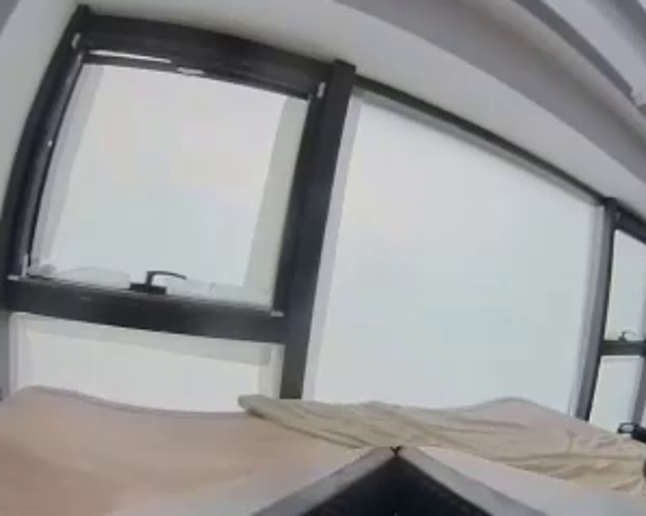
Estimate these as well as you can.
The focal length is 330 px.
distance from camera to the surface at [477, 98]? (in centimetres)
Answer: 106.8 centimetres.
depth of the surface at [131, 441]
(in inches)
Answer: 18.9 inches.
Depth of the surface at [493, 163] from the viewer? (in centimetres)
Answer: 134.2 centimetres.
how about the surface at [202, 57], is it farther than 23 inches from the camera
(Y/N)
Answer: Y.
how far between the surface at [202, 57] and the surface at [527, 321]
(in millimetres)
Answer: 1732 millimetres.
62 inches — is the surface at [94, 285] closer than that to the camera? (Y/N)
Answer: Y.
